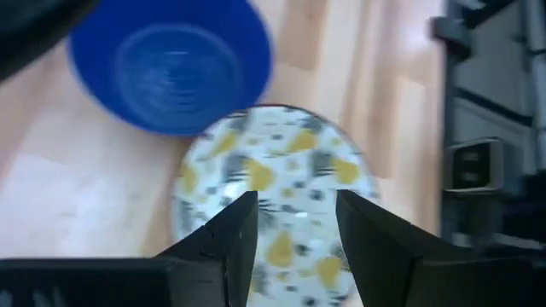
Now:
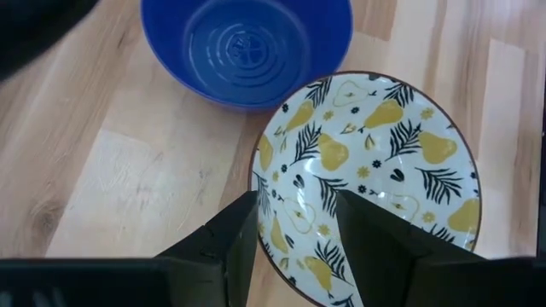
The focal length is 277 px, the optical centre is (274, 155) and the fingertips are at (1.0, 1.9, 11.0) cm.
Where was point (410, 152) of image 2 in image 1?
[326, 174]
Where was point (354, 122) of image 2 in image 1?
[276, 148]
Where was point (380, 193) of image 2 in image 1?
[301, 211]
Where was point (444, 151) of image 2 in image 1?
[353, 173]
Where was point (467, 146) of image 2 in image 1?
[370, 169]
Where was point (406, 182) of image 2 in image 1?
[324, 201]
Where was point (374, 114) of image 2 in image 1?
[293, 141]
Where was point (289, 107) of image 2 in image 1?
[212, 135]
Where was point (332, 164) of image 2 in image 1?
[259, 185]
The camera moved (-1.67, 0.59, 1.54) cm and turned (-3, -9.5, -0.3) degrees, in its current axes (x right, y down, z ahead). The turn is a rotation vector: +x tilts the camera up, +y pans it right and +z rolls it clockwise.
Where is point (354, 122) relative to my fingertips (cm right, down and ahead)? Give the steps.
In image 1: (276, 148)
Lens distortion: small
Without the rotation = (276, 148) rotated by (3, 9.5, 0.3) degrees = (323, 133)
Shift in x = 323 − 354 = -31 px
Pixels from centre = 323 − 274 = 49 px
Depth = (focal length × move right − pixels from centre × move ahead) / shift = (277 × (-1.67) − 49 × 1.54) / (-31) = (-462.59 − 75.46) / (-31) = -538.05 / (-31) = 17.4 cm
Right of the camera = (x − centre x) × depth / focal length = (354 − 274) × 17.4 / 277 = 5.0 cm
Down from the camera = (y − centre y) × depth / focal length = (122 − 155) × 17.4 / 277 = -2.1 cm
Offset = (right, down, depth) − fingertips = (5.0, -2.1, 17.4) − (1.0, 1.9, 11.0) = (4.0, -4.0, 6.4) cm
Between the fingers? no
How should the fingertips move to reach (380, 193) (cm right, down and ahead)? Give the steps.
In image 1: (301, 211)
Lens distortion: small
Without the rotation = (301, 211) rotated by (3, 9.5, 0.3) degrees = (348, 198)
Shift in x = 348 − 380 = -32 px
Pixels from centre = 348 − 274 = 74 px
Depth = (focal length × move right − pixels from centre × move ahead) / shift = (277 × (-1.67) − 74 × 1.54) / (-32) = (-462.59 − 113.96) / (-32) = -576.55 / (-32) = 18.0 cm
Right of the camera = (x − centre x) × depth / focal length = (380 − 274) × 18.0 / 277 = 6.9 cm
Down from the camera = (y − centre y) × depth / focal length = (193 − 155) × 18.0 / 277 = 2.5 cm
Offset = (right, down, depth) − fingertips = (6.9, 2.5, 18.0) − (1.0, 1.9, 11.0) = (5.9, 0.6, 7.0) cm
Between the fingers? no
